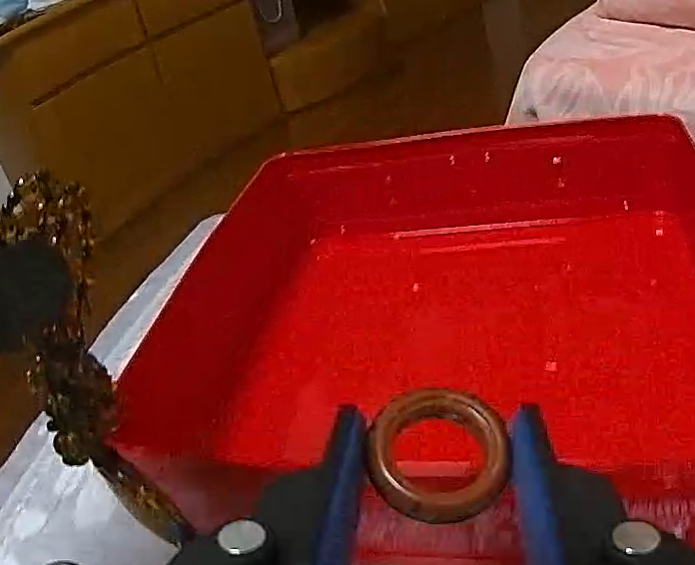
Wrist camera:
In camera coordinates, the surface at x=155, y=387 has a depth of 10.1 inches.
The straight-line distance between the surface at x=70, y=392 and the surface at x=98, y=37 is 60.3 inches.
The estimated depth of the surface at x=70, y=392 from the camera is 5.2 inches.
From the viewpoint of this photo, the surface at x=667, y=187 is 12.5 inches away.
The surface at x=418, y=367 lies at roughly 11.6 inches from the camera.
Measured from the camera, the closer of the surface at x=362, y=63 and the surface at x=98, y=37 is the surface at x=98, y=37.
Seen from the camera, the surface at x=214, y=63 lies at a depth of 66.0 inches.
